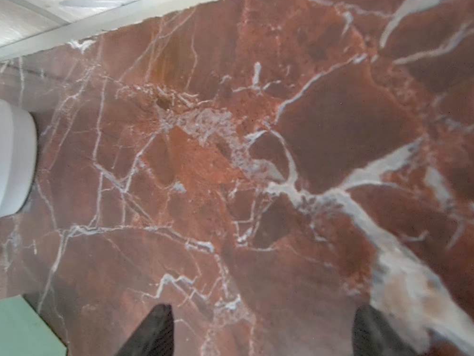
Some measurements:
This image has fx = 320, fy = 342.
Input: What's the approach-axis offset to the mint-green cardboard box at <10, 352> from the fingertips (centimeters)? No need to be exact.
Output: 5 centimeters
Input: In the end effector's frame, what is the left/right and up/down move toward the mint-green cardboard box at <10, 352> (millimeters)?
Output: 151 millimeters to the left, 107 millimeters down
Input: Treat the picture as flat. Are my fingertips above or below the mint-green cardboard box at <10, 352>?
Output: above
